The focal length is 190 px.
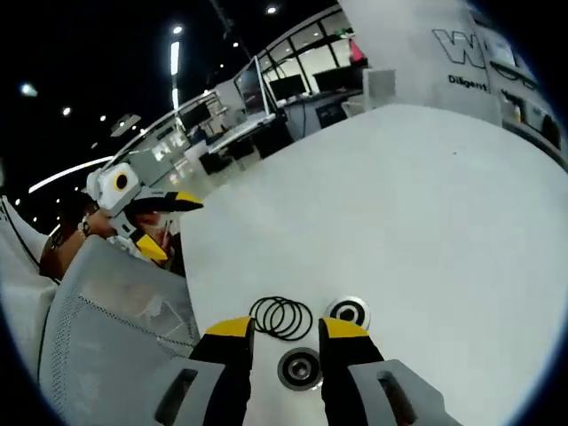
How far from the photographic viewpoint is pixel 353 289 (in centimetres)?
18.0

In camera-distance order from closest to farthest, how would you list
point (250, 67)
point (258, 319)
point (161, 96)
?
point (258, 319) < point (250, 67) < point (161, 96)

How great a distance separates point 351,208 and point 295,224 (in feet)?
0.292

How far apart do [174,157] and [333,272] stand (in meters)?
5.240

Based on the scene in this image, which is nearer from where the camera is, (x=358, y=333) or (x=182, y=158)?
(x=358, y=333)

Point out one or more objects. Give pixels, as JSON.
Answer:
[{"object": "rings", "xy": [281, 316]}]

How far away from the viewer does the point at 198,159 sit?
10.349 ft

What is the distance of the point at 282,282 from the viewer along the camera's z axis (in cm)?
21.9

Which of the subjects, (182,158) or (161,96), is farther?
(182,158)

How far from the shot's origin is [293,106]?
177.7 centimetres

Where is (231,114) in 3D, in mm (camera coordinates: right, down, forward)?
(-1404, -2835, 3996)

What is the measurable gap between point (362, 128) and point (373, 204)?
42.5 centimetres

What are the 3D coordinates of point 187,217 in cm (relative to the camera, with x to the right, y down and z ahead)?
(-27.5, -2.2, 47.1)

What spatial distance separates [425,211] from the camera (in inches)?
8.34

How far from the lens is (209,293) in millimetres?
243

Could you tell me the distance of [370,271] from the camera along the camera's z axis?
18.8 cm

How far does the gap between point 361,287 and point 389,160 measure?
294 mm

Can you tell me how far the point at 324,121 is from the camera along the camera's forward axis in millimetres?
1817
